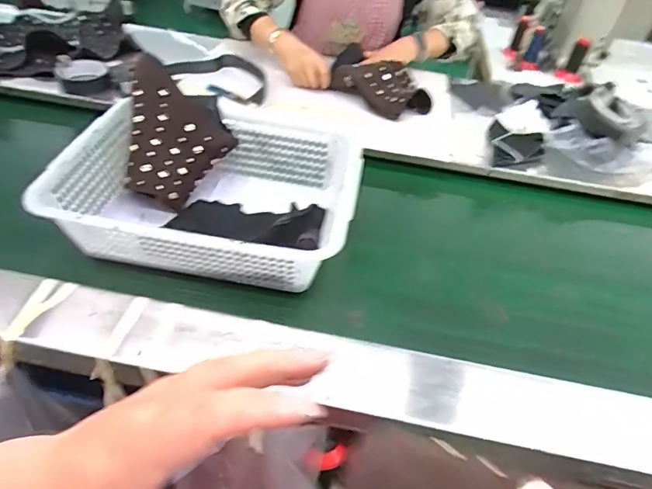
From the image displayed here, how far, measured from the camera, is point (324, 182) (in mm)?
765

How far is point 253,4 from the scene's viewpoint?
1.02 metres

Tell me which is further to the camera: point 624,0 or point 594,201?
point 624,0

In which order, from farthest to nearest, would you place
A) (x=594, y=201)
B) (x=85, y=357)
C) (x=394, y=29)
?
(x=394, y=29)
(x=594, y=201)
(x=85, y=357)

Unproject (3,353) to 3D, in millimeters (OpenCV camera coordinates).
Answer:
(-355, 120, 510)

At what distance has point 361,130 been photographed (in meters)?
0.73

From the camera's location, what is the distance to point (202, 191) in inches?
29.24

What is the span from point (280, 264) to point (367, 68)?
0.56 m

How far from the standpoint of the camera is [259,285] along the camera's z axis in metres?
0.61

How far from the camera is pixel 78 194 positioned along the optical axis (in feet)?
2.03

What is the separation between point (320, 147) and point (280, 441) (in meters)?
0.44

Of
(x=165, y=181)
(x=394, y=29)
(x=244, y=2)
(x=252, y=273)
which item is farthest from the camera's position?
(x=394, y=29)

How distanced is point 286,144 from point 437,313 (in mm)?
354

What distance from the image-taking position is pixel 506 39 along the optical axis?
1.26 metres

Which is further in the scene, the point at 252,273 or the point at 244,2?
the point at 244,2

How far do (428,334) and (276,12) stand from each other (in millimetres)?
856

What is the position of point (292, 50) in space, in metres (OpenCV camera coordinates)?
(-0.070, -0.402, 0.959)

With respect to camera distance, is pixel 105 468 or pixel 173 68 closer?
pixel 105 468

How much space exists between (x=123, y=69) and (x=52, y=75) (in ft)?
0.44

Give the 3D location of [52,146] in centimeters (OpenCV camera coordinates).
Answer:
(-48.4, -17.4, 82.1)

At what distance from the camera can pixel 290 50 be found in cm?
96.4

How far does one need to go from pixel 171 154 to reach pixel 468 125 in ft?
1.87

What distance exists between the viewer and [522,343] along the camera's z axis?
0.61 metres
